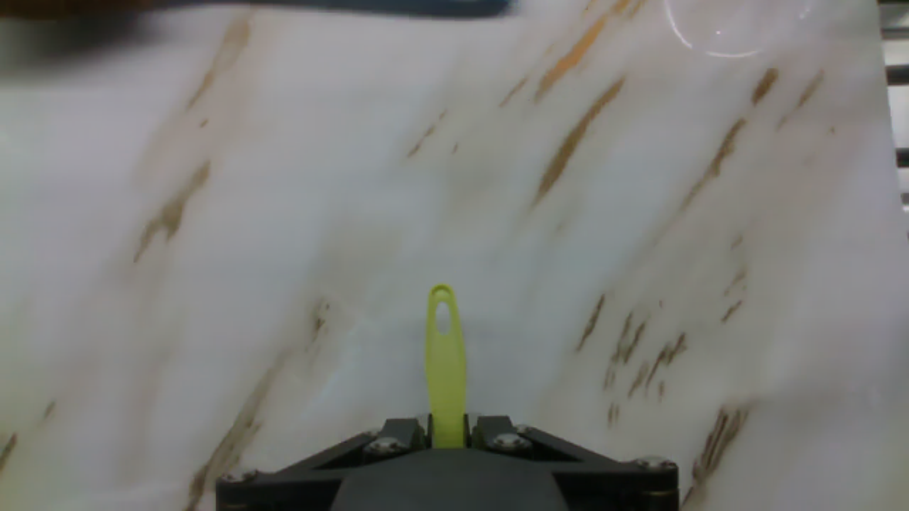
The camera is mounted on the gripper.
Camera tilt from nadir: 5 degrees
